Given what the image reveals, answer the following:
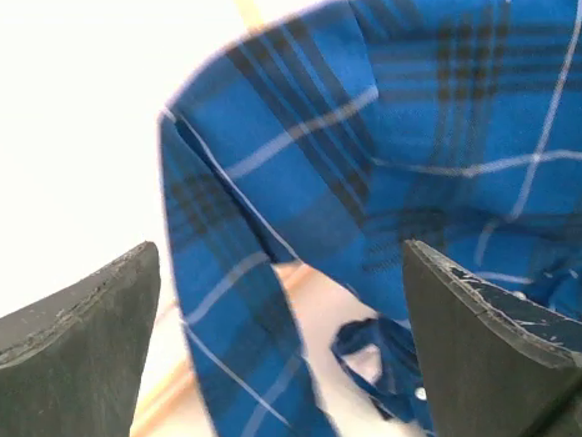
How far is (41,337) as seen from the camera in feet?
0.26

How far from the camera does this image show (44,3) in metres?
0.61

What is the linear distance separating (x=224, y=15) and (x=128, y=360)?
2.531 ft

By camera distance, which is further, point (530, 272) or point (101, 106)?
point (101, 106)

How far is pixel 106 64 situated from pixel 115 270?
2.124ft

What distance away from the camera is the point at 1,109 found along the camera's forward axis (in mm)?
605

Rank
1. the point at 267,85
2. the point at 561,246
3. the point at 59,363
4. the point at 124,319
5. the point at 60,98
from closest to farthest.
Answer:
the point at 59,363, the point at 124,319, the point at 267,85, the point at 561,246, the point at 60,98

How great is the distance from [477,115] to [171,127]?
164mm

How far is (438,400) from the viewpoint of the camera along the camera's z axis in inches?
4.59

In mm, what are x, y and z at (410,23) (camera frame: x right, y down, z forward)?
(59, -96, 235)

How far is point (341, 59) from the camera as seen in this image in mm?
240

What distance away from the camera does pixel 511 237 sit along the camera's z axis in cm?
33.0

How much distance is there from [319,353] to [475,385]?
0.54 meters

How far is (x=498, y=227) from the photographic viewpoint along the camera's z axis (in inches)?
12.56

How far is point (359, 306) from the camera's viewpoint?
2.093 feet

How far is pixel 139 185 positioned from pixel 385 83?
585 millimetres

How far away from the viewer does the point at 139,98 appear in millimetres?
724

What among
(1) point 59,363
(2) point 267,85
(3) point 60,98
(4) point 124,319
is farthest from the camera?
(3) point 60,98

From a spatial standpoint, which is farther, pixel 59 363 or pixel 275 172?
pixel 275 172

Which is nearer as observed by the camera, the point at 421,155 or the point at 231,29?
the point at 421,155

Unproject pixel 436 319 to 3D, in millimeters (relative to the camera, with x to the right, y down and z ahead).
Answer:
(34, 24, 117)

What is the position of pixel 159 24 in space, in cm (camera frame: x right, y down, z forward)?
(-20.0, -29.4, 71.8)

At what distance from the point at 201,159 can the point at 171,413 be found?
48.3 cm
